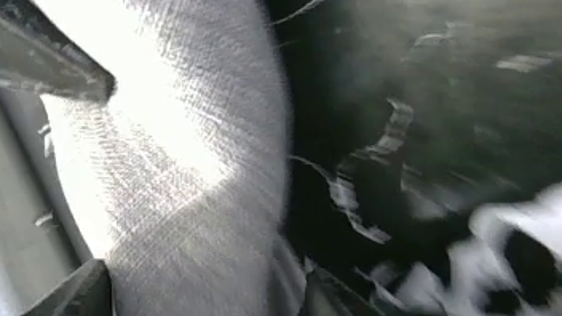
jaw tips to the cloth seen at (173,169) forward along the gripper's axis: 1.0 cm
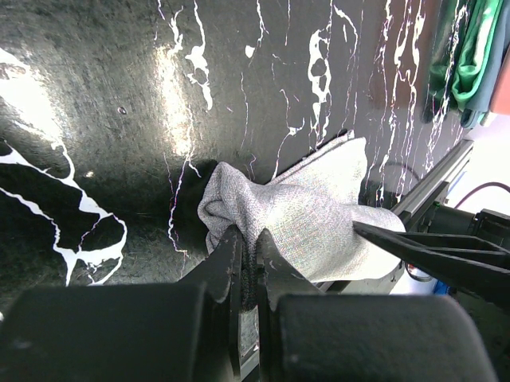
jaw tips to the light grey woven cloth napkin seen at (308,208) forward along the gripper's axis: 1.7 cm
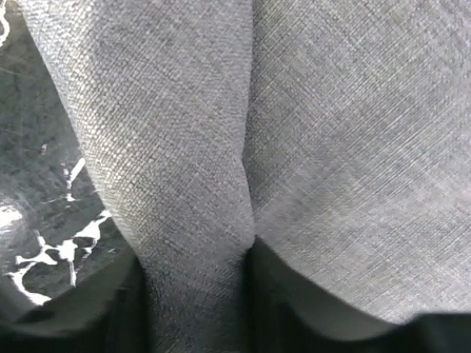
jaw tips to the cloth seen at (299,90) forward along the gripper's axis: 2.5 cm
